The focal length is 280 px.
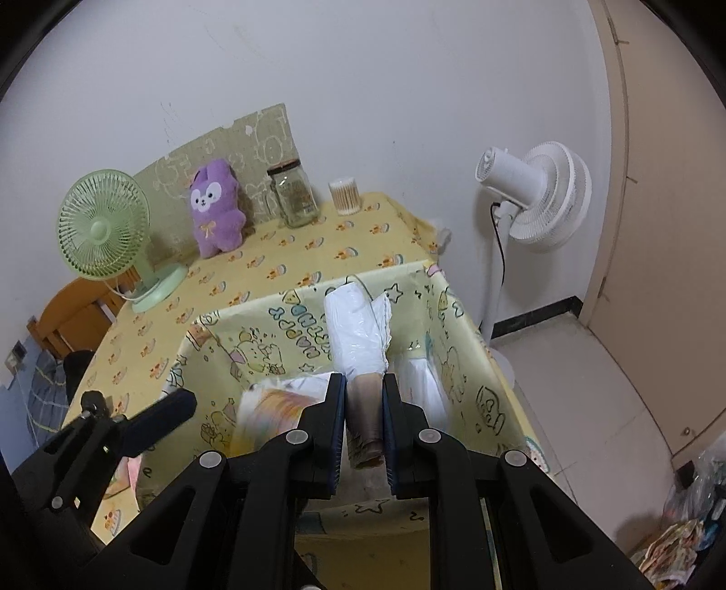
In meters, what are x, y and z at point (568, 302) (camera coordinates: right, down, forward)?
(0.989, -0.052, 1.069)

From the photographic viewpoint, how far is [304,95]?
48.7 centimetres

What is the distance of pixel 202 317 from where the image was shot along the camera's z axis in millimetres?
200

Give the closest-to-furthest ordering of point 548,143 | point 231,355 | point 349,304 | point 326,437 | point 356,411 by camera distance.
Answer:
point 326,437 < point 356,411 < point 349,304 < point 231,355 < point 548,143

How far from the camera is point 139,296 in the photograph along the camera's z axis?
492 mm

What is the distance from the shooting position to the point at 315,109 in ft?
1.683

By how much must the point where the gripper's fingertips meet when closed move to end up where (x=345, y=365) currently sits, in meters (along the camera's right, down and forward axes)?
(-0.008, -0.013, -0.005)

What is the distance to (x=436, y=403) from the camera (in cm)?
19.8

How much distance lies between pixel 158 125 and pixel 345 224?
0.563 meters

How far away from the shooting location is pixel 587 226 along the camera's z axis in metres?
0.795

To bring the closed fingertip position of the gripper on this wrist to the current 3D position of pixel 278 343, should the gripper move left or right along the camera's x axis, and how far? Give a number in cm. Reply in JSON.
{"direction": "left", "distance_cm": 6.8}

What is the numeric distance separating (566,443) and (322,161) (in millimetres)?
1166

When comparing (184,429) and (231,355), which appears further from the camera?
(231,355)

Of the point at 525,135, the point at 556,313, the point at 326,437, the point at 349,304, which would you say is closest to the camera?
the point at 326,437

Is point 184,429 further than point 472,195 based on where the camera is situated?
No

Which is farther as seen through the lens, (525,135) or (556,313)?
(556,313)

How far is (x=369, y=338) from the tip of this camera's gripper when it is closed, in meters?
0.025

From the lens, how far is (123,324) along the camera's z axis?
46.9cm

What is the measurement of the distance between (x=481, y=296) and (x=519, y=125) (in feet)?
1.987

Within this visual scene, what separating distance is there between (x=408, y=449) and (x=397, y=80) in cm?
72.0

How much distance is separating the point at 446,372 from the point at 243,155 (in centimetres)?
65.7

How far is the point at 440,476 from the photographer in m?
0.061

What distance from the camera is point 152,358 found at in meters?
0.349

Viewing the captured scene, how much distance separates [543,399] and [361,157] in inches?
40.37

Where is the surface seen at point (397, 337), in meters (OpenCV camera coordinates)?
(0.030, 0.020, 0.224)

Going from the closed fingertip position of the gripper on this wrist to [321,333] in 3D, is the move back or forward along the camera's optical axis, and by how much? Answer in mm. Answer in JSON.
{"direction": "forward", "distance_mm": 89}

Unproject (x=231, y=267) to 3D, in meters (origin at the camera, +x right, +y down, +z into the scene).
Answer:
(-0.256, -0.089, 0.509)
